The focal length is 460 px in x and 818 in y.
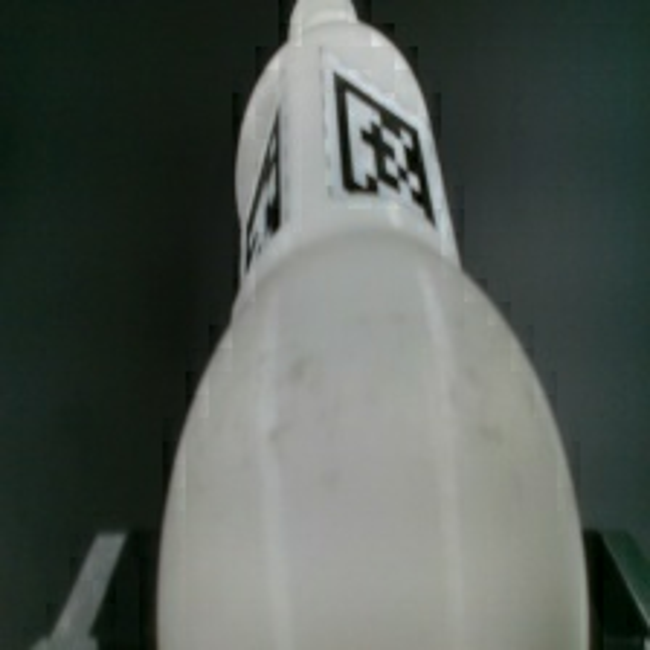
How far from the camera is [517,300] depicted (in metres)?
0.223

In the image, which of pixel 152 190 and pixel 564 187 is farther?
pixel 564 187

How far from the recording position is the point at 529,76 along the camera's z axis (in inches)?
9.23

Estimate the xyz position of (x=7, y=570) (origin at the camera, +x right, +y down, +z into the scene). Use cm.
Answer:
(-13.5, 5.9, 19.1)

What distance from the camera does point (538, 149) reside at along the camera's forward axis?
0.760 feet

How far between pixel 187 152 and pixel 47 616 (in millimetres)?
126

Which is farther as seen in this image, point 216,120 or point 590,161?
point 590,161

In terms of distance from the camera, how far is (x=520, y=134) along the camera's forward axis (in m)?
0.231

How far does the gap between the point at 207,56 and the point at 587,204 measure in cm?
19.2

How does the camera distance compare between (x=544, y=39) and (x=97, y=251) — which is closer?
(x=97, y=251)

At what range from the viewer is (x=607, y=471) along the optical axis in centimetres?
22.2

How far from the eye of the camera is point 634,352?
0.751 feet

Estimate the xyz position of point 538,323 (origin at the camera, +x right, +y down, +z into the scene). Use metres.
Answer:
(0.101, 0.001, 0.224)

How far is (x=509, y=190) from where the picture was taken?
0.227 m

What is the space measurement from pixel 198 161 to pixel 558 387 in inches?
7.13

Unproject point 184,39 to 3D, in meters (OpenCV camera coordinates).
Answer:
(-0.068, -0.073, 0.214)

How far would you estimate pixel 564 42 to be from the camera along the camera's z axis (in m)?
0.240

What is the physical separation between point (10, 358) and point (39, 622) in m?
0.063

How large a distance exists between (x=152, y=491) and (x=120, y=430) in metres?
0.020

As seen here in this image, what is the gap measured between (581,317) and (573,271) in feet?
0.044

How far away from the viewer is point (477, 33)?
23.2 cm
